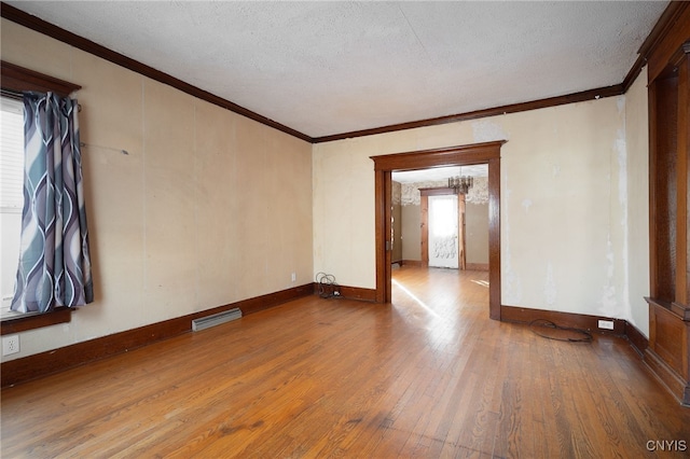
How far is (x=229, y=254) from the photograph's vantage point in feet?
13.1

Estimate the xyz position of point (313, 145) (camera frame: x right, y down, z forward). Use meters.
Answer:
(-0.57, -1.50, 5.60)

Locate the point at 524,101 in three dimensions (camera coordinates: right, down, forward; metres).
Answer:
(2.25, -1.60, 3.90)

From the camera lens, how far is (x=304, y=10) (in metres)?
2.26

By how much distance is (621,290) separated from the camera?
11.3ft

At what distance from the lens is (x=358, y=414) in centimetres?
198

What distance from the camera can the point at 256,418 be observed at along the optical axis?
6.36 feet

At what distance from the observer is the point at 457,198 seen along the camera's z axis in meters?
9.26

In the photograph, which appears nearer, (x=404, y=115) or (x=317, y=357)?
(x=317, y=357)

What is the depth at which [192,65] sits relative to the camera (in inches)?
120

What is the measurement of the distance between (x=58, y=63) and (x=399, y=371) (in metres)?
3.76

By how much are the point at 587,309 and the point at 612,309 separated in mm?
231

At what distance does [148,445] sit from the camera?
1.70 m

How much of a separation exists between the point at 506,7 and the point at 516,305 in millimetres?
3235

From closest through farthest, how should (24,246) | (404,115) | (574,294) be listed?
(24,246)
(574,294)
(404,115)

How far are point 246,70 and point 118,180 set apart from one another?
5.32ft

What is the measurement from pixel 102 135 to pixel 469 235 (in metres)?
8.61

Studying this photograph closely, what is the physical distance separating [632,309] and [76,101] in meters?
5.57

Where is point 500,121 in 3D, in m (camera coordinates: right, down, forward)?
(2.04, -1.42, 4.08)

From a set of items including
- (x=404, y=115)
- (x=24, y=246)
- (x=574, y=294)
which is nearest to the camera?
(x=24, y=246)

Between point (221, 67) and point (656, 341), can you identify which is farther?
point (221, 67)

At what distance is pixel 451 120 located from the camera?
437 cm

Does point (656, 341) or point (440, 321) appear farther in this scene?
point (440, 321)
